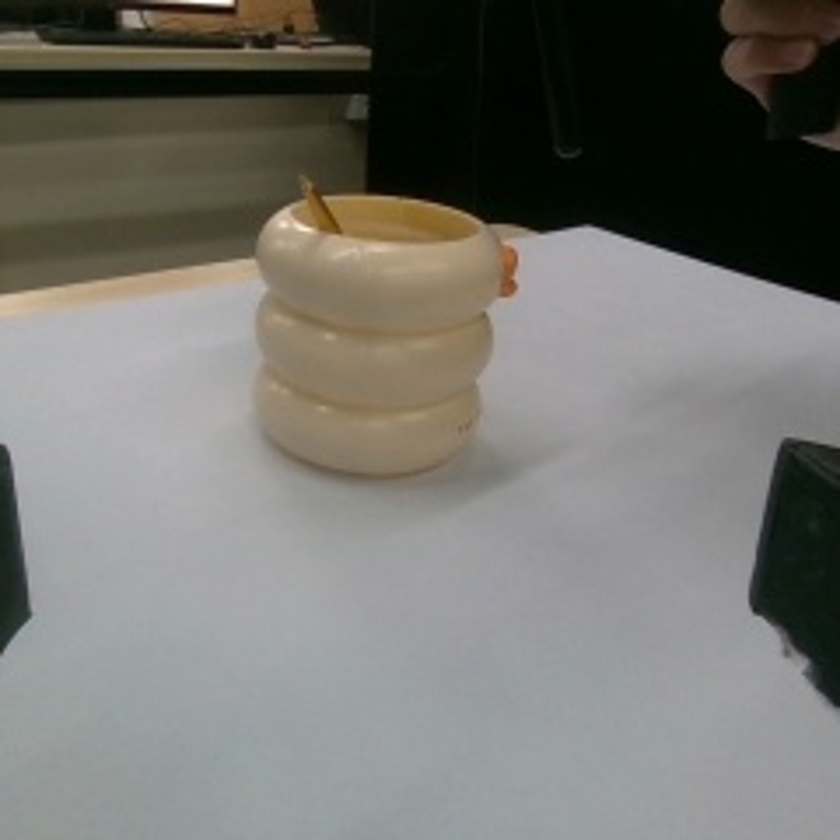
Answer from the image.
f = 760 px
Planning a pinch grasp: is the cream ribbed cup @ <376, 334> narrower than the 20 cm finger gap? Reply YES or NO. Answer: YES.
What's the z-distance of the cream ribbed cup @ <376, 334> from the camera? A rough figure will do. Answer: About 11 in.
